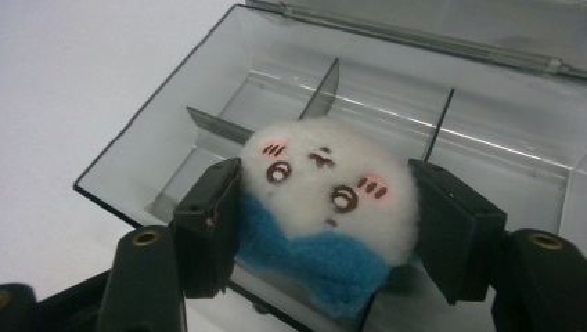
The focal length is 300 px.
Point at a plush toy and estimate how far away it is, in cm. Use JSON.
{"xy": [328, 202], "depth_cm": 7.2}
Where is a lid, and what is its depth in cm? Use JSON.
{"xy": [526, 35], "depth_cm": 18.3}
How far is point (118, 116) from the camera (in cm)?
19.8
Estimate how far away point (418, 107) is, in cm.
16.2
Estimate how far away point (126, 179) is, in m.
0.138
